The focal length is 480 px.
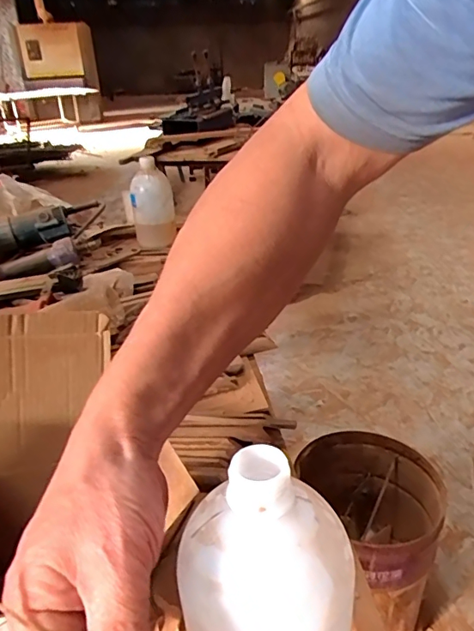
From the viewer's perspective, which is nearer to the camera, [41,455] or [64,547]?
[64,547]

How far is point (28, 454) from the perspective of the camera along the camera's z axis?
0.353 m

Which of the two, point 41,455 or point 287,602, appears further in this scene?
point 41,455

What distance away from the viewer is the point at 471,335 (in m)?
2.058

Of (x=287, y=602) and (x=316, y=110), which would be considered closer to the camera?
(x=287, y=602)

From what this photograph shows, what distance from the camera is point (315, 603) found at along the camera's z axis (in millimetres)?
222

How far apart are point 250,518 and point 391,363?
5.884ft

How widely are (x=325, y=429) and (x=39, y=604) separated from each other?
1473 millimetres

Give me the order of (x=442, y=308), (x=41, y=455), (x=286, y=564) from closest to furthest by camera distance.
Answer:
1. (x=286, y=564)
2. (x=41, y=455)
3. (x=442, y=308)

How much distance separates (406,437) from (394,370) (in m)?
0.358

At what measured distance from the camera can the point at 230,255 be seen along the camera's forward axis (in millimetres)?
288

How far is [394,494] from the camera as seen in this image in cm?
108.9

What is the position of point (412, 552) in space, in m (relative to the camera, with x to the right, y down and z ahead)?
(0.294, 0.397, 0.805)

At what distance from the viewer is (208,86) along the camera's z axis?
2551mm

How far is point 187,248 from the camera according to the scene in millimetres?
296

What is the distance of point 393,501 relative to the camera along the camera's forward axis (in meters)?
1.084

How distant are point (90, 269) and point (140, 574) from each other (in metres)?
0.764

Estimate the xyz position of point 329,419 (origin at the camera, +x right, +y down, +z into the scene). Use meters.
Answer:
(0.313, 0.354, 1.634)

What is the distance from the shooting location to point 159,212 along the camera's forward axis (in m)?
1.086

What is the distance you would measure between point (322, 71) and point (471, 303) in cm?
228.9

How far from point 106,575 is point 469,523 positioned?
1319 millimetres

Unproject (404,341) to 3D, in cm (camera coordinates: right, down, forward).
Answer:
(72.0, 11.2, 206.5)

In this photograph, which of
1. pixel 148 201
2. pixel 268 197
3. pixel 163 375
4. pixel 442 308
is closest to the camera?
pixel 163 375
